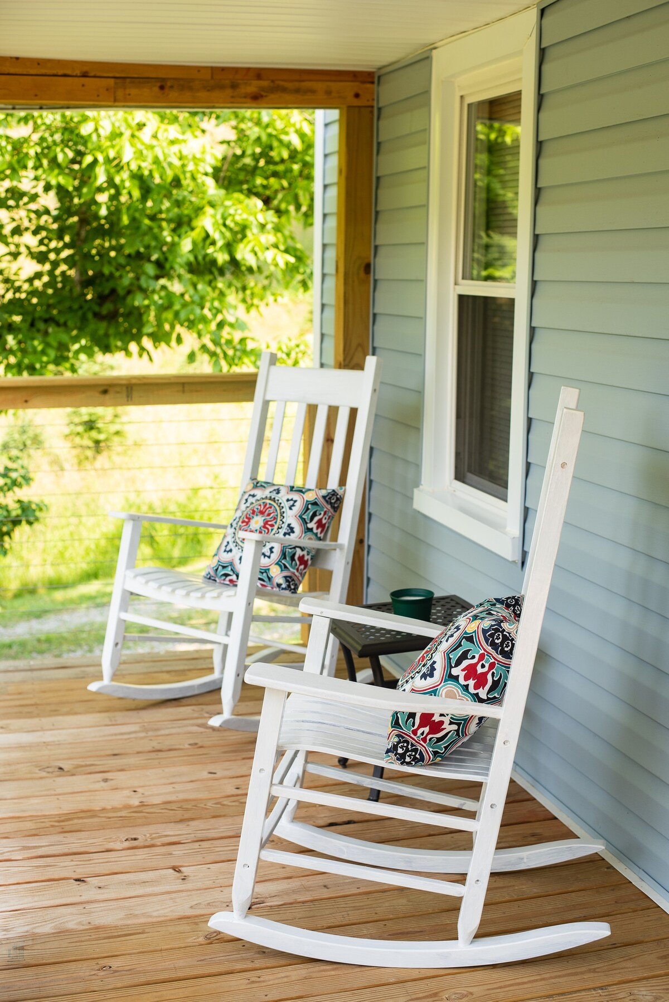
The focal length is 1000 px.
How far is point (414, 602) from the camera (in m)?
2.76
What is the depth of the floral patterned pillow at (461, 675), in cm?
206.1
